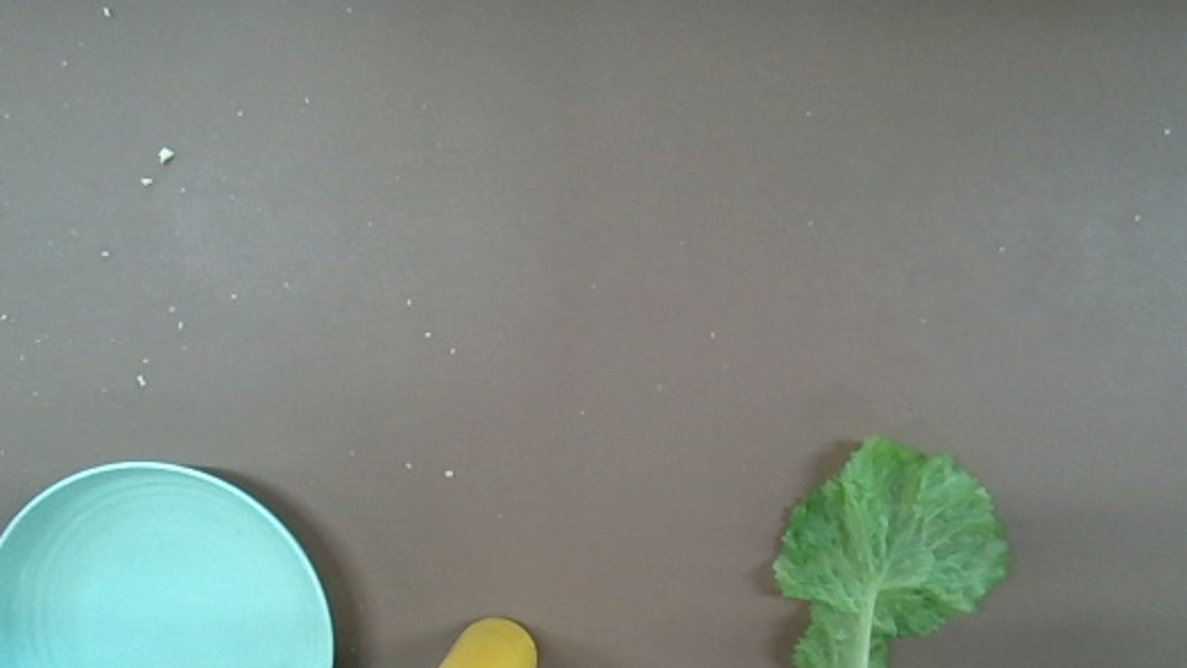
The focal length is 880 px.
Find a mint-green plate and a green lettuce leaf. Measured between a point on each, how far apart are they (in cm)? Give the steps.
Mint-green plate: at (155, 628), depth ≈ 50.0 cm
Green lettuce leaf: at (893, 549), depth ≈ 47.1 cm
Offset across the image ≈ 41.7 cm
Depth offset = 50.0 - 47.1 = 2.9 cm
Distance = √(offset across the image² + depth offset²) = √(41.7² + 2.9²) = 41.8 cm
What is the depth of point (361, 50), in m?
0.459
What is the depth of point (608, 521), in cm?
49.1
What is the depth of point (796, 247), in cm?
46.8
